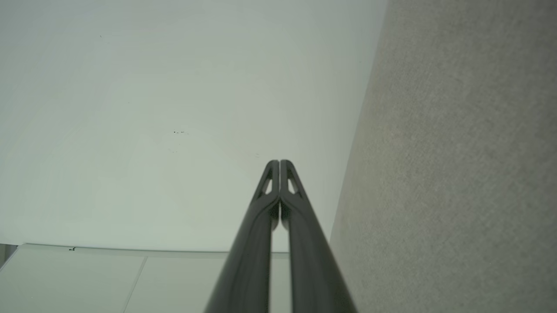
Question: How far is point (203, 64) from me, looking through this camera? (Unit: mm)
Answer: 560 millimeters from the camera.

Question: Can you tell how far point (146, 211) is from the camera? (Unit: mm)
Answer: The depth is 901 millimeters.

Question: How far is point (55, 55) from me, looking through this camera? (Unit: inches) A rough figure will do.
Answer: It's 21 inches away.

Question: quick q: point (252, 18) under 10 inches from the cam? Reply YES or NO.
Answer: NO.

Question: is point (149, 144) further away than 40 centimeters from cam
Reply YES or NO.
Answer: YES.

